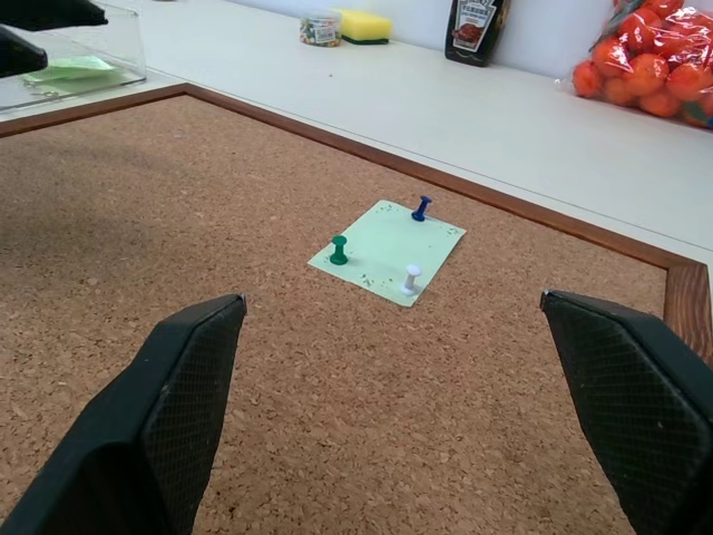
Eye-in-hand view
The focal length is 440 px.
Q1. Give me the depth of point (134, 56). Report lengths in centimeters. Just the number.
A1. 40.0

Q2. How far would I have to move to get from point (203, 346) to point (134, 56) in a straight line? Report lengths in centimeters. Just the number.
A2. 42.4

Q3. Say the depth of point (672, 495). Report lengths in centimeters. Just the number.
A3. 6.2

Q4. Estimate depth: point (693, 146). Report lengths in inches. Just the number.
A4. 17.0

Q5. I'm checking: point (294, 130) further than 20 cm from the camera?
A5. Yes

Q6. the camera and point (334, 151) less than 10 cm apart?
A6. No

